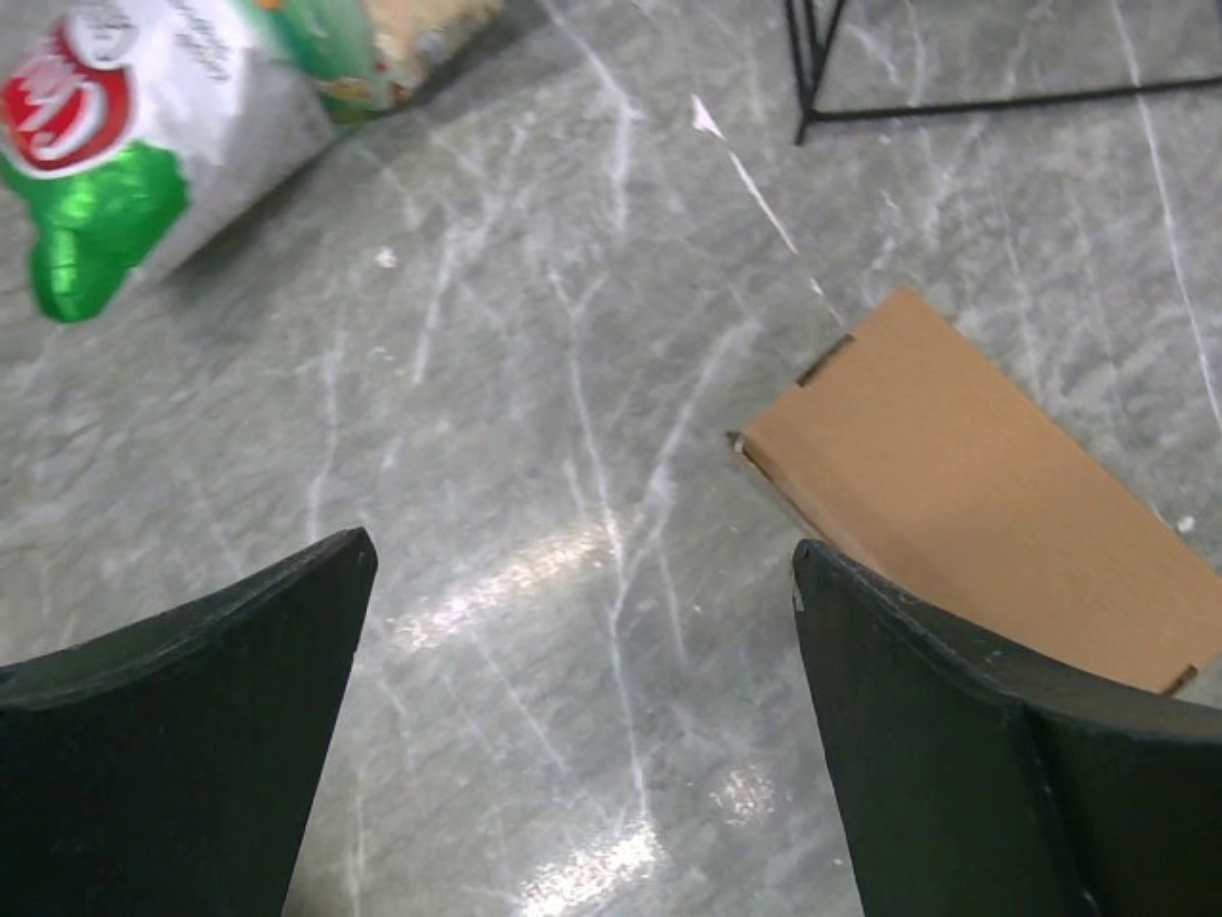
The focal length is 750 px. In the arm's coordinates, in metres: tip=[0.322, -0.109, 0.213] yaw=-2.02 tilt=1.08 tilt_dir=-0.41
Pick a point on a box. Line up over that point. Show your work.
Box: pixel (913, 457)
Where the gripper would land: (631, 587)
Gap right in the image ≈ 0.113 m
Gap up in the image ≈ 0.049 m
Image right, in the arm's axes = (cos(yaw), sin(yaw)) = (cos(-2.02), sin(-2.02)) = (-0.434, -0.901)
Image up, in the arm's axes = (-sin(yaw), cos(yaw)) = (0.901, -0.434)
Move = gap right × image right + gap up × image up = 0.113 × (-0.434, -0.901) + 0.049 × (0.901, -0.434) = (-0.005, -0.123) m
New position = tip + move = (0.322, -0.109) + (-0.005, -0.123) = (0.317, -0.232) m
Length of the move = √((-0.005)² + (-0.123)²) = 0.123 m
Lined up to begin with (within 0.02 m)? 0.123 ≥ 0.02, so no
